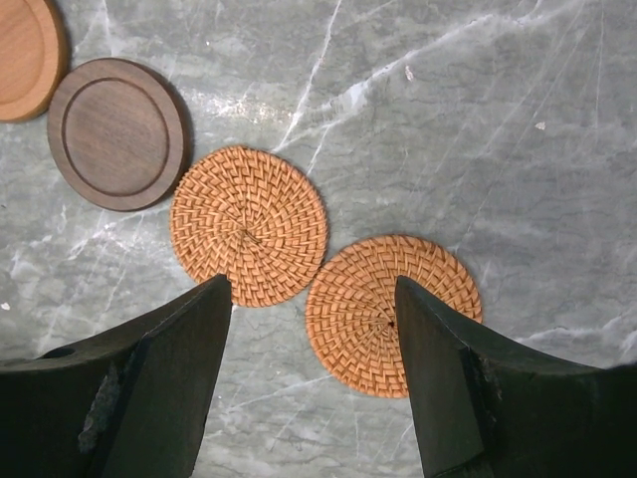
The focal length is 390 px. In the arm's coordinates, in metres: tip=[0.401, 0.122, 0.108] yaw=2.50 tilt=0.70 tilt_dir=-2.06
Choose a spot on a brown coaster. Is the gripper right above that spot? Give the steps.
Brown coaster: pixel (350, 314)
Where the gripper would land: (338, 240)
Offset right in the picture ≈ 0.009 m
Offset up in the picture ≈ -0.045 m
Picture right, in the arm's axes = (cos(yaw), sin(yaw)) = (cos(2.50), sin(2.50)) = (-0.801, 0.598)
Picture up, in the arm's axes = (-sin(yaw), cos(yaw)) = (-0.598, -0.801)
Move = offset right * picture right + offset up * picture up = 0.009 * (-0.801, 0.598) + (-0.045) * (-0.598, -0.801) = (0.020, 0.041) m
Target = tip + move = (0.401, 0.122) + (0.020, 0.041) = (0.421, 0.163) m
Length of the move = sqrt(0.020^2 + 0.041^2) = 0.046 m
Lined up (within 0.02 m)? 0.046 >= 0.02, so no
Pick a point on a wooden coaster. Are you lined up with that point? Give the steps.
Wooden coaster: pixel (117, 129)
Where the gripper would land: (338, 240)
Offset right in the picture ≈ -0.131 m
Offset up in the picture ≈ 0.067 m
Picture right, in the arm's axes = (cos(yaw), sin(yaw)) = (cos(2.50), sin(2.50)) = (-0.801, 0.598)
Picture up, in the arm's axes = (-sin(yaw), cos(yaw)) = (-0.598, -0.801)
Move = offset right * picture right + offset up * picture up = -0.131 * (-0.801, 0.598) + 0.067 * (-0.598, -0.801) = (0.065, -0.132) m
Target = tip + move = (0.401, 0.122) + (0.065, -0.132) = (0.466, -0.010) m
Length of the move = sqrt(0.065^2 + (-0.132)^2) = 0.147 m
Lined up (within 0.02 m)? 0.147 >= 0.02, so no
